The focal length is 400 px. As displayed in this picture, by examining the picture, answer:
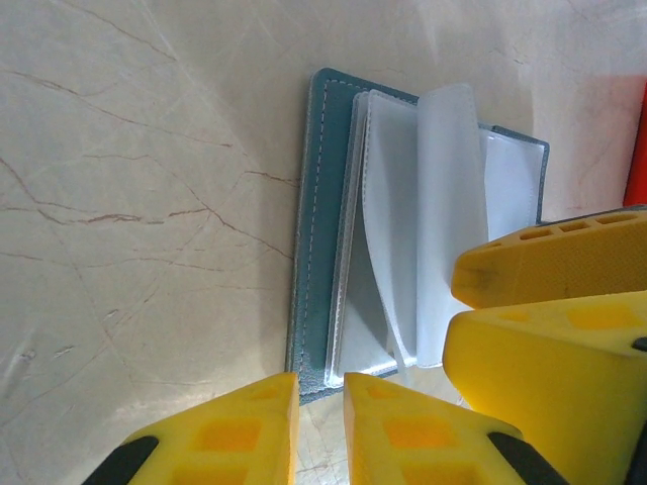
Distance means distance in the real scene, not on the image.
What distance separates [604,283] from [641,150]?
279mm

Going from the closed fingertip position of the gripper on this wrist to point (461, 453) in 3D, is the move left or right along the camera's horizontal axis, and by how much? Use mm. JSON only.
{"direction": "right", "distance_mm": 20}

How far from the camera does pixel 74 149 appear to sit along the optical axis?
83 mm

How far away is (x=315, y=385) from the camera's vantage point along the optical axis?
5.11 inches

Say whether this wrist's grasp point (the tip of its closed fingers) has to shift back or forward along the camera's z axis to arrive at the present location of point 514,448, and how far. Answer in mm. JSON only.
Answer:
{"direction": "back", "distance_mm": 34}

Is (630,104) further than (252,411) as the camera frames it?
Yes

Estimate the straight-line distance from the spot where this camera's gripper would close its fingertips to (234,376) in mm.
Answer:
34

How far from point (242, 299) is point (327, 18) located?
0.286 ft

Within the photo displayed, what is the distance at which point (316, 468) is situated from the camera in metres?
0.141

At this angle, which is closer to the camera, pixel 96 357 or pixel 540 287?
pixel 96 357

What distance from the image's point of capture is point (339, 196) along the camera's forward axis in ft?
0.396

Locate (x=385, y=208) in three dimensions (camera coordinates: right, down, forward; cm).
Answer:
(2.2, -1.1, 12.9)

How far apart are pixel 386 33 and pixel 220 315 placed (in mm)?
107

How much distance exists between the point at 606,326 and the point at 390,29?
11.3cm

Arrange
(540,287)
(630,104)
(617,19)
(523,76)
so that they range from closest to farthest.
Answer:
(540,287), (523,76), (617,19), (630,104)

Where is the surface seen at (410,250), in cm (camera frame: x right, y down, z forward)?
(3.3, 0.2, 14.0)

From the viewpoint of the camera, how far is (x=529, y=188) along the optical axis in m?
0.200

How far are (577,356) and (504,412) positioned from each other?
0.020 meters

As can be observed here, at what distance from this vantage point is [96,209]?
8.7cm

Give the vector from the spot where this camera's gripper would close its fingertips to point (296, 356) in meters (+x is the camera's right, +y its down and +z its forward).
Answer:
(-0.007, 0.000, 0.031)

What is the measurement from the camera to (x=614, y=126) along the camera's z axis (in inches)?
11.33

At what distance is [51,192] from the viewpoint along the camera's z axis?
0.081m

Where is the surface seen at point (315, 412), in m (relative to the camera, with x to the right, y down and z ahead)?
(-0.001, 0.059, 0.137)

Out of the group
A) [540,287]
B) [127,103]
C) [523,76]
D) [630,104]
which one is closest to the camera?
[127,103]

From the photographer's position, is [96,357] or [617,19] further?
[617,19]

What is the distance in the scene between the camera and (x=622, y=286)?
11.9 cm

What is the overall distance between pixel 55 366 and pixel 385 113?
110 mm
